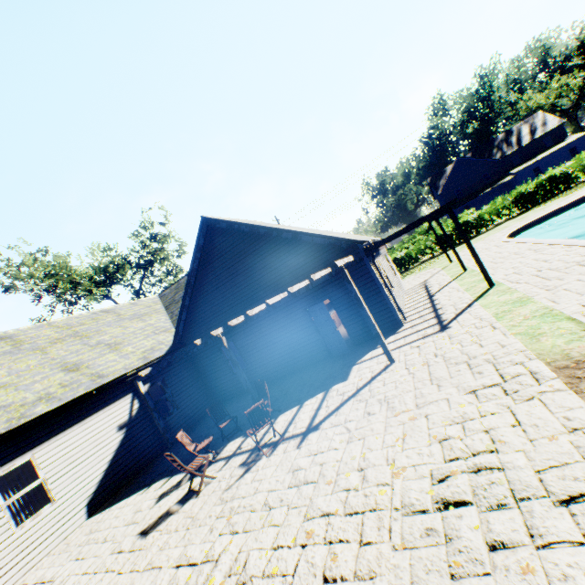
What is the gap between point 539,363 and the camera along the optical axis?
15.7 feet

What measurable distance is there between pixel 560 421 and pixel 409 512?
2148 mm

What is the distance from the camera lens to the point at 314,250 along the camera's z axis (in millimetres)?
11570

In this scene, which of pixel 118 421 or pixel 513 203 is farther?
pixel 513 203

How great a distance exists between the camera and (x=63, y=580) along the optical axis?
6.14 metres

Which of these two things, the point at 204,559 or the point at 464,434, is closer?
the point at 464,434

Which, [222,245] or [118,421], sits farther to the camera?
[222,245]

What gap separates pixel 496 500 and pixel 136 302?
20864mm

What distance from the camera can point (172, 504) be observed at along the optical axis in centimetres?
689

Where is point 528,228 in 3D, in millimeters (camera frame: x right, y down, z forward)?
(14389, -3869, 17812)

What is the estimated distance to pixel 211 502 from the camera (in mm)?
6039

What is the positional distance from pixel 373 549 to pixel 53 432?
406 inches

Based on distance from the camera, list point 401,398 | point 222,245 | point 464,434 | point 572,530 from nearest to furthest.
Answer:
point 572,530, point 464,434, point 401,398, point 222,245

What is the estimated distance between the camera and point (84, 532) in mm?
8016

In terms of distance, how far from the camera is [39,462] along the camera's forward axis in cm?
856

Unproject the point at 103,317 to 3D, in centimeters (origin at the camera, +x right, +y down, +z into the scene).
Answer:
(-1060, 141, 1642)

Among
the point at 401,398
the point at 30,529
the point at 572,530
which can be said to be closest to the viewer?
the point at 572,530

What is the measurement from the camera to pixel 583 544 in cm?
237

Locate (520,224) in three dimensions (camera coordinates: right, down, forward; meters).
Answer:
(14.67, -4.38, 18.81)

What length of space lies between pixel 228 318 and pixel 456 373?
1000 cm

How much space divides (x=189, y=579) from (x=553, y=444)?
205 inches

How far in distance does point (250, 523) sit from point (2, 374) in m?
11.3

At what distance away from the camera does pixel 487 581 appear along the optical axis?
8.09 ft
